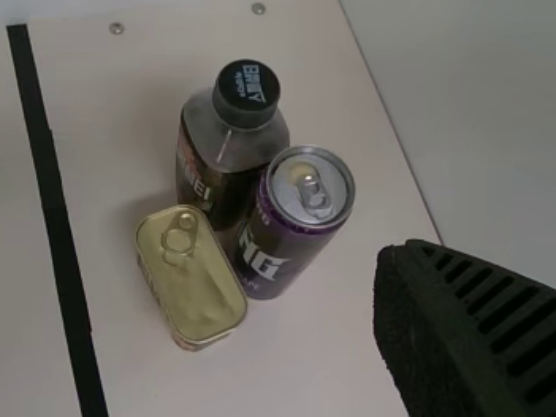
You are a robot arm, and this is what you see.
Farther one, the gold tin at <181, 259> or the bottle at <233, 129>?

the gold tin

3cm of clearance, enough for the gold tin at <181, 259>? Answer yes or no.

no

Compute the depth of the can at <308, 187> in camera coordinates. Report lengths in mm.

371mm

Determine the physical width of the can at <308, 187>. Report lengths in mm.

52mm

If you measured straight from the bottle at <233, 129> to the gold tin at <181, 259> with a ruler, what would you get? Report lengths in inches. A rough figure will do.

4in

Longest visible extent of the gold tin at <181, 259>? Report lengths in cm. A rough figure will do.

10cm

